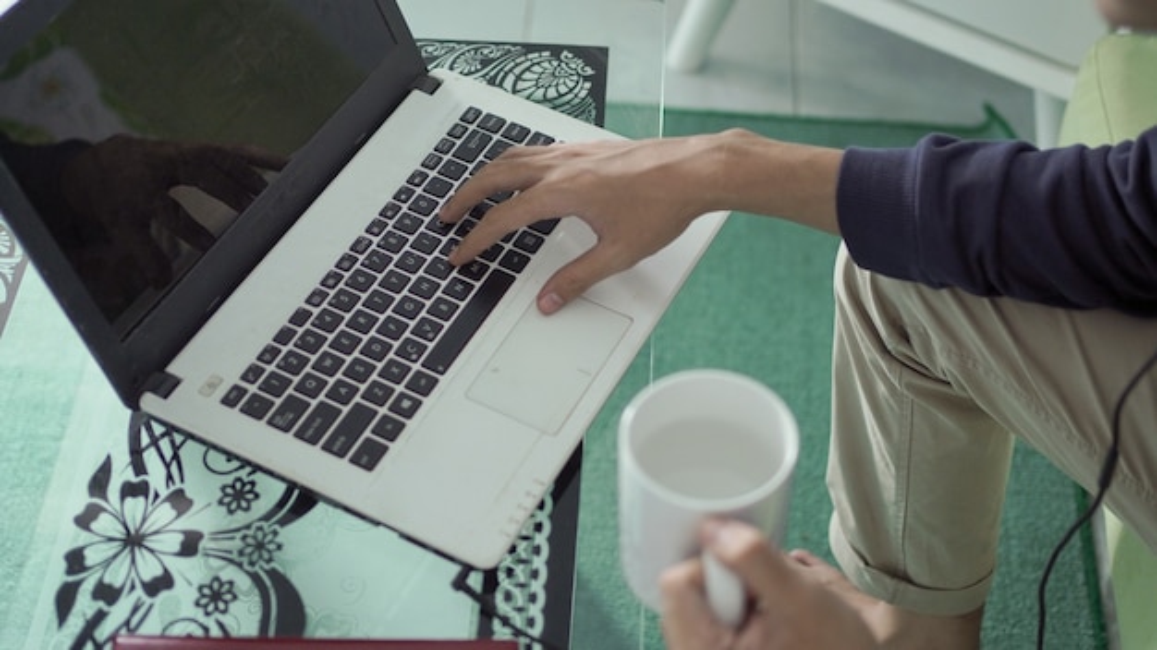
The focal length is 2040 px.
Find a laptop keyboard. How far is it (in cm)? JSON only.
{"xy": [389, 311], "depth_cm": 129.5}
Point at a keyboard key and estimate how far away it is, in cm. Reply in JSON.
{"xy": [468, 322], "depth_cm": 129.3}
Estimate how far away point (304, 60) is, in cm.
134.9
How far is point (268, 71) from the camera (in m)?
1.33
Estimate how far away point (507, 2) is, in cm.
157.0
